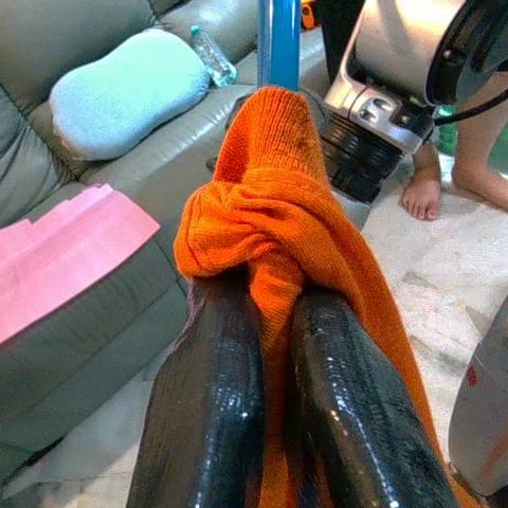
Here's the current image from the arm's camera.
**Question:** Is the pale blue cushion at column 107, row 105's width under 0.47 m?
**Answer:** yes

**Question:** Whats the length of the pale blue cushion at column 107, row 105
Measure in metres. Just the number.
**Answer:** 0.442

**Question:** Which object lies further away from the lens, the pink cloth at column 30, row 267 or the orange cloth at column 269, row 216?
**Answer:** pink cloth

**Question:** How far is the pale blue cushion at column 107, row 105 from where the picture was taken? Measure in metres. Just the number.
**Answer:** 1.107

